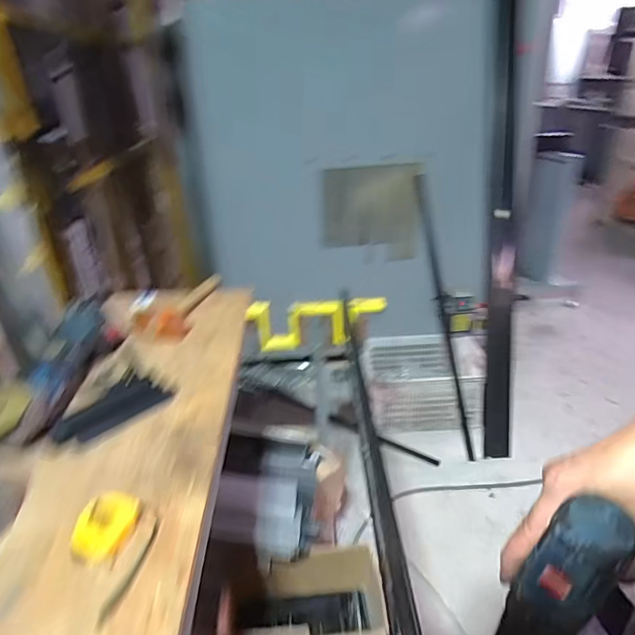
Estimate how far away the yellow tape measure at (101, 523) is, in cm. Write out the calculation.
Edge pixels: (118, 491), (89, 564)
Real span ≈ 9.6 cm
Apparent span = √((118 - 89)² + (564 - 491)²) = 79 px
Focal length ≈ 460 px
Depth = focal length · real span / apparent span = 460 · 9.6 / 79 = 55.9 cm
